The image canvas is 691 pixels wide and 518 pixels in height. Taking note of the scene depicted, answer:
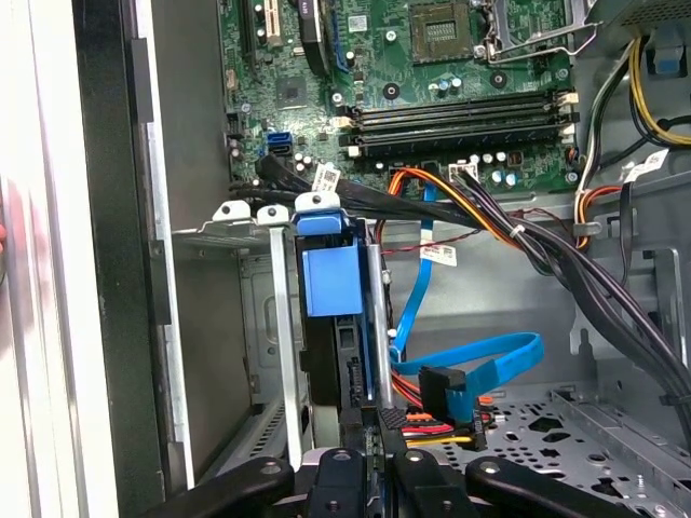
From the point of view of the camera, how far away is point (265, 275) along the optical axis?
0.325m

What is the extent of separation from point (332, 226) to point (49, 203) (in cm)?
29.6

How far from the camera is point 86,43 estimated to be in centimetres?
15.5

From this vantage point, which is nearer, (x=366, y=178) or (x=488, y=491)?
(x=488, y=491)

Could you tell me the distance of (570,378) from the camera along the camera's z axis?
1.031 ft

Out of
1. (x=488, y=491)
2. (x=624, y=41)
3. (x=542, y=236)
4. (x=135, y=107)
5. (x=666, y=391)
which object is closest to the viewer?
(x=488, y=491)

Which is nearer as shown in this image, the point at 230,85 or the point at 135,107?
the point at 135,107

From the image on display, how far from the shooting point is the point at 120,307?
15.5 centimetres

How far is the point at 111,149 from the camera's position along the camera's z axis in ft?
0.508

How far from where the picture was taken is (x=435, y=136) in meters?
0.290

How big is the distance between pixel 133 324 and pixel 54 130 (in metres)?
0.276

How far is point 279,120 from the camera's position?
310 millimetres

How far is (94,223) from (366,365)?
4.59 inches

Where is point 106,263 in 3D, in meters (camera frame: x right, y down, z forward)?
(-0.086, 0.000, 0.155)

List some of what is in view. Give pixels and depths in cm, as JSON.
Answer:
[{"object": "drive cage", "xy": [243, 325], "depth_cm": 32.0}, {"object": "motherboard", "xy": [282, 76], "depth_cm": 31.0}]

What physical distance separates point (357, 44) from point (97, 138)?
0.213 metres

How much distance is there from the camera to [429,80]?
303mm

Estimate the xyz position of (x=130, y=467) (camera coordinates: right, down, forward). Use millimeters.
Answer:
(-78, 75, 156)
